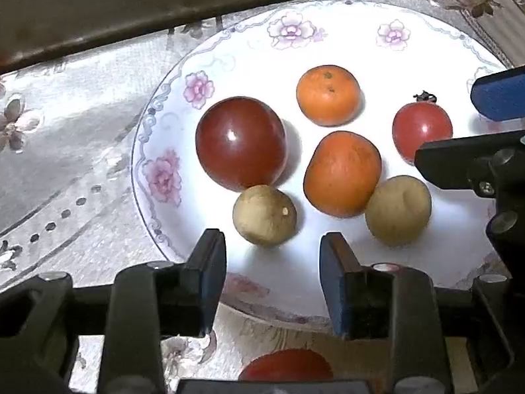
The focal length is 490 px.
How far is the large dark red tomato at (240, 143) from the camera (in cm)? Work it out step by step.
Real size ≈ 3.9 cm
Edge pixels: (196, 151), (286, 135)
Size in pixels = sqrt((286 - 196)^2 + (151 - 135)^2) = 91 px
Depth = focal length * real size / size in pixels = 490 * 3.9 / 91 = 21.0 cm
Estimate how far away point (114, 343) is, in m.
0.073
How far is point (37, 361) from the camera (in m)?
0.061
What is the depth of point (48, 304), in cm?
8.2
